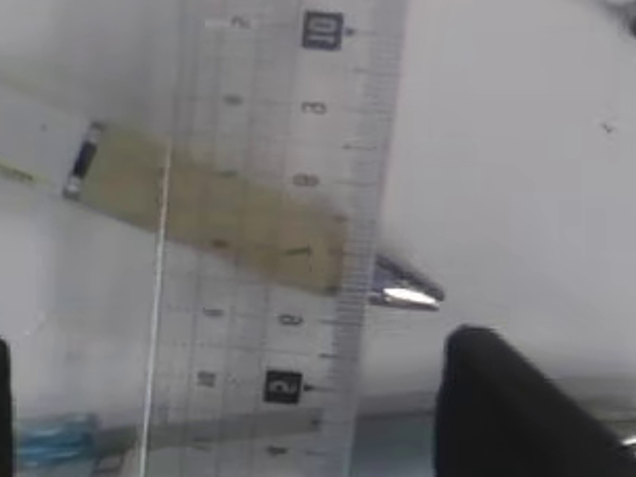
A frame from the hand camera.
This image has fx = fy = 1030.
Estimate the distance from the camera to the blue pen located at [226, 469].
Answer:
The blue pen located at [226, 469] sits about 0.149 metres away.
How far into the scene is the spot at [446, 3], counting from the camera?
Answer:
Roughly 0.139 metres from the viewpoint.
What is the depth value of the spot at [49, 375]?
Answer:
Estimated at 0.150 metres.
